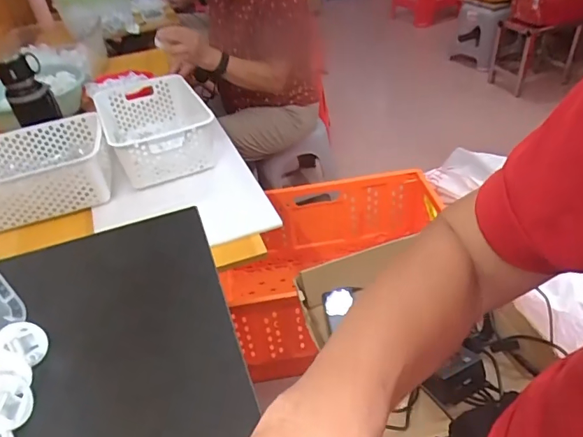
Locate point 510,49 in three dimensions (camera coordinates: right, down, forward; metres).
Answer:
(1.224, -0.943, 2.544)

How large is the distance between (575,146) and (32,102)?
1.114m

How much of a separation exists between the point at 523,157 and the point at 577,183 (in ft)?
0.130

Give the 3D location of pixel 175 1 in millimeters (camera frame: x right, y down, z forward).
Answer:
(-492, -920, 1924)

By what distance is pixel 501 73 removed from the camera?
7.538 feet

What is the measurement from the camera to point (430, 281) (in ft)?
0.912

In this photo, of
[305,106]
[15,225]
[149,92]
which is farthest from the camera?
[305,106]

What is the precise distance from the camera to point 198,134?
90.8 cm

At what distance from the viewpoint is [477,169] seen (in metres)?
1.501

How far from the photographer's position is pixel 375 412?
0.624ft

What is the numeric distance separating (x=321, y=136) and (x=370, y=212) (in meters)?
0.405

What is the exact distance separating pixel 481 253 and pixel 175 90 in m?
0.969

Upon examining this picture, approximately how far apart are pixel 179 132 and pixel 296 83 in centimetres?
64.6

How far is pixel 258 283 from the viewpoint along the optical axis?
137.9cm

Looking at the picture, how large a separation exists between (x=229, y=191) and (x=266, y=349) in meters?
0.381

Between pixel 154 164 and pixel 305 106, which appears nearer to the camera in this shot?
pixel 154 164

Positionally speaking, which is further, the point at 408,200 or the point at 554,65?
the point at 554,65

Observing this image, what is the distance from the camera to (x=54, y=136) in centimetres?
98.5

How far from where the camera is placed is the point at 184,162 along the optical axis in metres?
0.943

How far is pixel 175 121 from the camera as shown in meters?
1.162

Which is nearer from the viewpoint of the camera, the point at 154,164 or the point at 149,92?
the point at 154,164

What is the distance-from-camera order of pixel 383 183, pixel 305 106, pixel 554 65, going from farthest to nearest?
pixel 554 65, pixel 305 106, pixel 383 183

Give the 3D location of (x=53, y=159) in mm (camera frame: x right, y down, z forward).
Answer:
(-525, -130, 1004)
